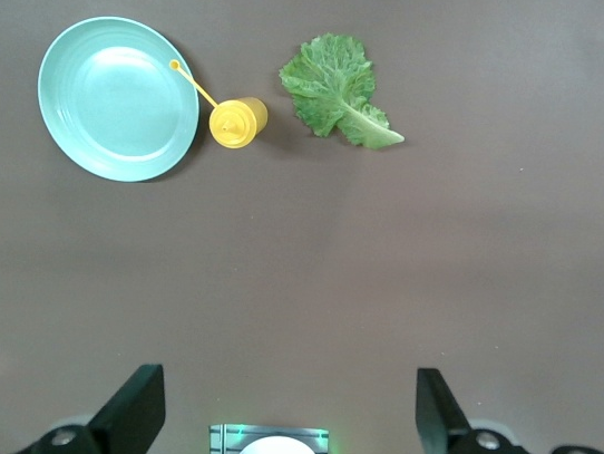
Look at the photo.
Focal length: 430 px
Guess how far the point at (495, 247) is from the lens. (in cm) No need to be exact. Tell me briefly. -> Somewhere near 61 cm.
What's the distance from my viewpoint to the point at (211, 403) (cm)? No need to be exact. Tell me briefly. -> Estimated at 71 cm.
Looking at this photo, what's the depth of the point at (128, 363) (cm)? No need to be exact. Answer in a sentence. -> I'd estimate 69 cm.
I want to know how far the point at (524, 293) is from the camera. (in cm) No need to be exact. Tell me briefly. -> Looks like 64 cm.
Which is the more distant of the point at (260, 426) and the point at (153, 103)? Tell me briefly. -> Probably the point at (260, 426).
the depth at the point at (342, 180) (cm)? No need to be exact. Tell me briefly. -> 59 cm, roughly.
